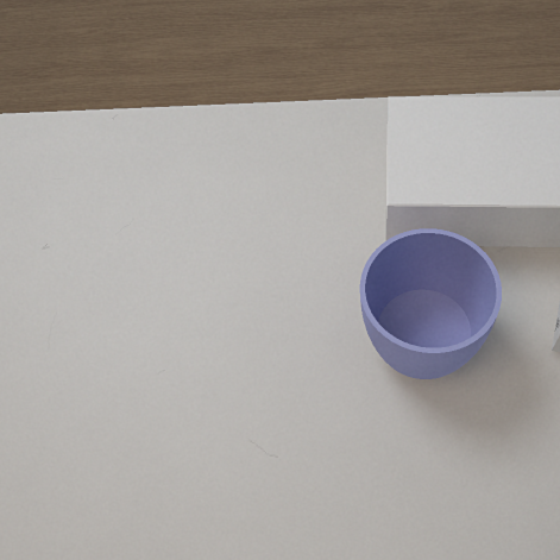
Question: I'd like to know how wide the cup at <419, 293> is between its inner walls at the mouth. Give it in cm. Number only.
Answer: 5.8

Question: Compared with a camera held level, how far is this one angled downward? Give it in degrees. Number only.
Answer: 60

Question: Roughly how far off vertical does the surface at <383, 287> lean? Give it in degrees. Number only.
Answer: 10

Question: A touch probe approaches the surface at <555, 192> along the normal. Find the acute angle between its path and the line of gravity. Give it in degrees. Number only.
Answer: 0

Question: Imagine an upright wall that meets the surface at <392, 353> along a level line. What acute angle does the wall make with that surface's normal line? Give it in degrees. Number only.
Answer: 86

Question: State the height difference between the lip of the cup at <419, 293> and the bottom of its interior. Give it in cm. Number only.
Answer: 4.5

